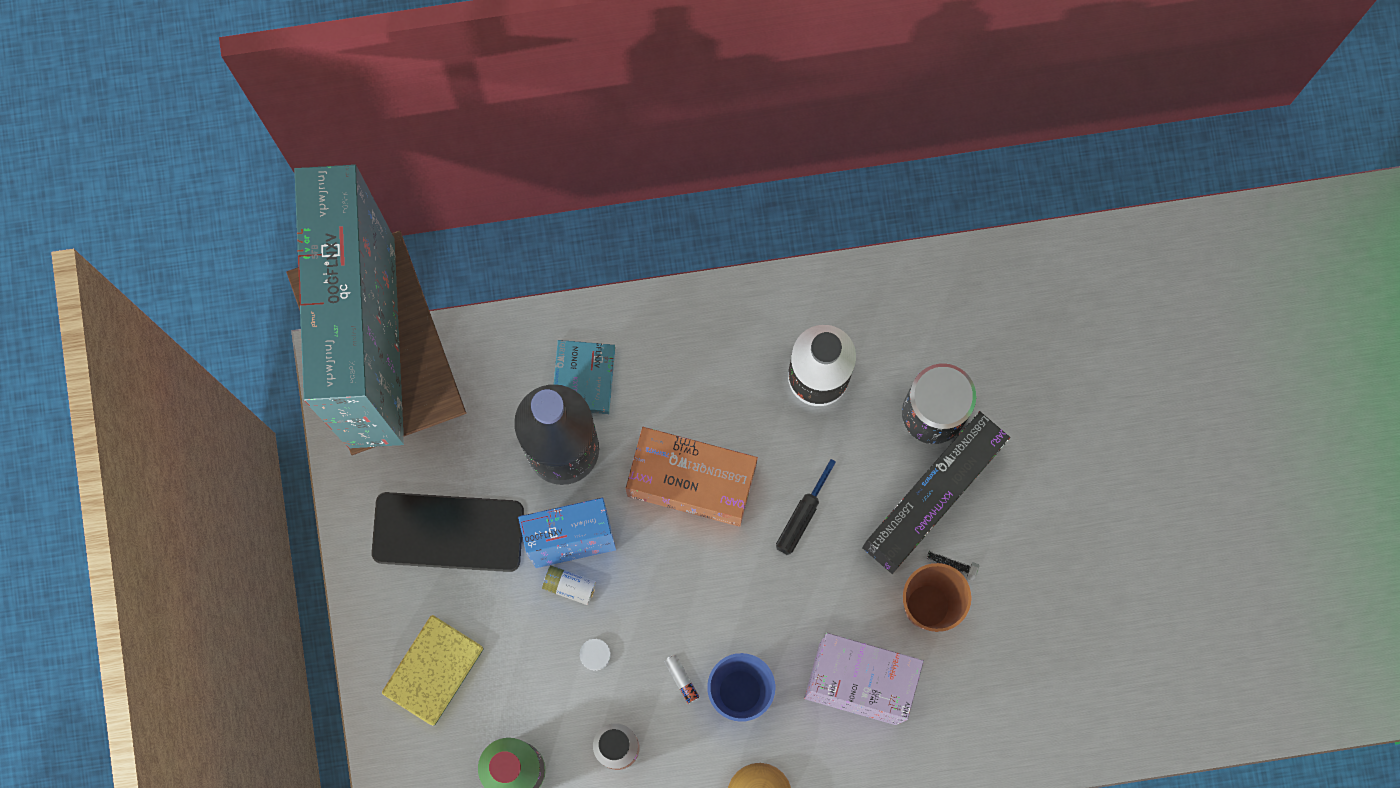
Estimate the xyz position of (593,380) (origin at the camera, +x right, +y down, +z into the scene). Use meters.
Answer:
(-0.110, -0.014, 2.856)

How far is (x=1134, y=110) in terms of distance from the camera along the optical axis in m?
3.555

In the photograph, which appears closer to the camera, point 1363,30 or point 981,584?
point 981,584

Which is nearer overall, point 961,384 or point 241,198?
point 961,384

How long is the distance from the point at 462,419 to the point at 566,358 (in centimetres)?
12.6

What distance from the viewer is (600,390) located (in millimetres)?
2854

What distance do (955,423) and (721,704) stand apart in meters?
0.369

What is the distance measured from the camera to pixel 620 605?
2.840 meters

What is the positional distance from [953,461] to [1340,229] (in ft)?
1.630

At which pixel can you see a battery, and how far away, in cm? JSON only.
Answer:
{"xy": [569, 585], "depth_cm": 281.7}

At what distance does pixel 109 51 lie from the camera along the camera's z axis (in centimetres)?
366.7

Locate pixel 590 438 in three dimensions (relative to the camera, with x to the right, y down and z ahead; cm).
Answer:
(-10.7, 4.3, 269.2)

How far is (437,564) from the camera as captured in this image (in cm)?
283.8

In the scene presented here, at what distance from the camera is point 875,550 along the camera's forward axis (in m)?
2.784

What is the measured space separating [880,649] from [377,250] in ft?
2.053

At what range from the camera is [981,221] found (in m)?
3.633

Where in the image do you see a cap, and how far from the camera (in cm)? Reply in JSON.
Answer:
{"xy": [595, 654], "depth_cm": 281.4}

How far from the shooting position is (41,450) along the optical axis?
358.6 cm

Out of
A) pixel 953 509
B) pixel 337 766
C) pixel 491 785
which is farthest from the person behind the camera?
pixel 337 766
